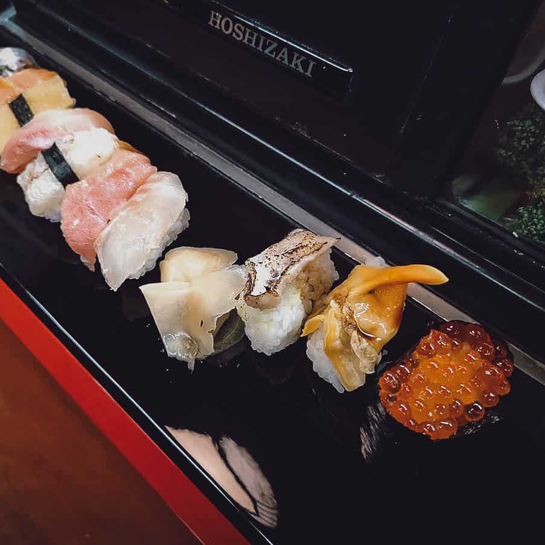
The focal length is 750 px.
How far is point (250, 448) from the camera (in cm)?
32.2
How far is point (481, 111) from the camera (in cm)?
29.7
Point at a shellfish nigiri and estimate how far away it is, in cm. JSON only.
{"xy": [361, 320], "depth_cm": 30.8}
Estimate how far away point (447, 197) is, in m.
0.329
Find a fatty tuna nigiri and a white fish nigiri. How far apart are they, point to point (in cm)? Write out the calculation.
Fatty tuna nigiri: at (101, 200), depth ≈ 37.8 cm
White fish nigiri: at (285, 288), depth ≈ 33.0 cm
Offset in the image plane ≈ 9.9 cm
Depth offset = 37.8 − 33.0 = 4.8 cm
Total distance = √(offset in the image plane² + depth offset²) = √(9.9² + 4.8²) = 11.0 cm
